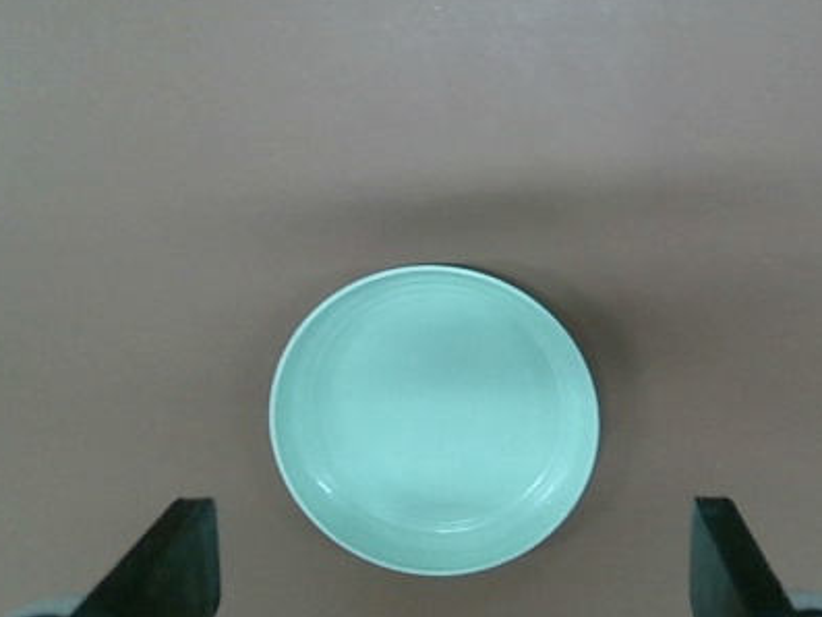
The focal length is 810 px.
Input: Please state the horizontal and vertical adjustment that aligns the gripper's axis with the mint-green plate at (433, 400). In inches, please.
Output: You'd move 1.4 in left and 3.3 in down.
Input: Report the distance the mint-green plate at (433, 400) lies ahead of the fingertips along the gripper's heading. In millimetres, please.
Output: About 328 mm, forward only.
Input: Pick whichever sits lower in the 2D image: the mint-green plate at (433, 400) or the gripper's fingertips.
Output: The gripper's fingertips are lower in the 2D image.
